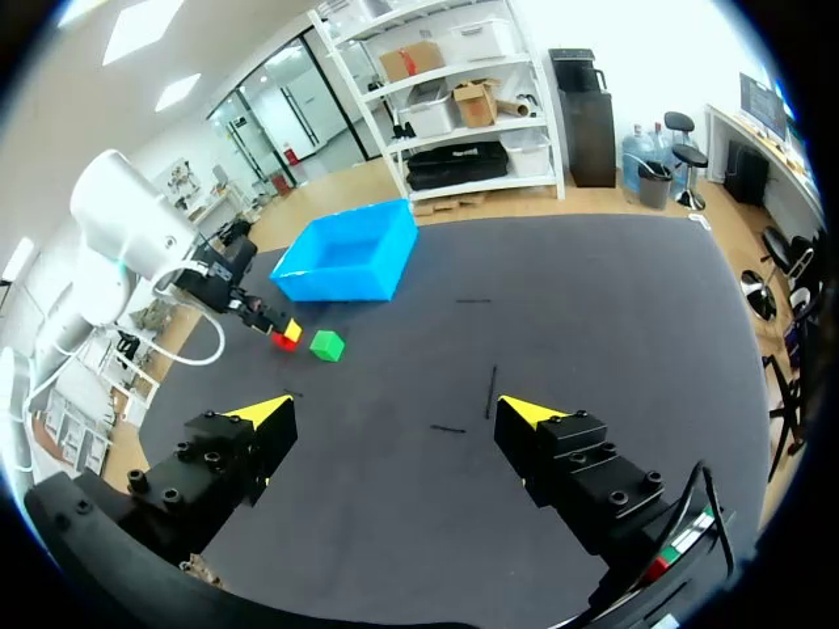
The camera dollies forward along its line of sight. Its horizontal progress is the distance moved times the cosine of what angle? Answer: 46°.
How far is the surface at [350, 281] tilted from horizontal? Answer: 88°.
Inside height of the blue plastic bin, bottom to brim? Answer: 7 centimeters.
